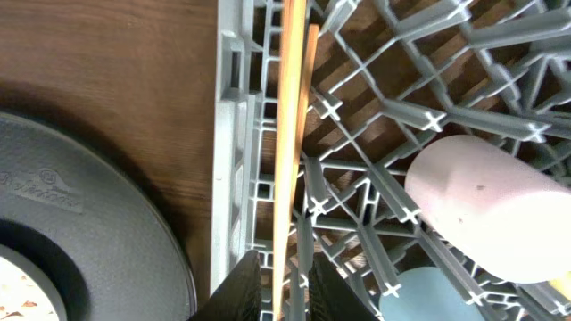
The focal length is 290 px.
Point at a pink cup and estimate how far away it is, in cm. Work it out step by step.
Location: (482, 193)
Edge pixels: (467, 256), (523, 161)
Apparent span = √((523 - 467)² + (256 - 161)²) = 110 px
Real span ≈ 6.5 cm
Distance from the camera = focal length × real span / apparent span = 290 × 6.5 / 110 = 17.1 cm
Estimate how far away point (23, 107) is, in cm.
25.5
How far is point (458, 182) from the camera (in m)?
0.175
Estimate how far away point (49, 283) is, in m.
0.291
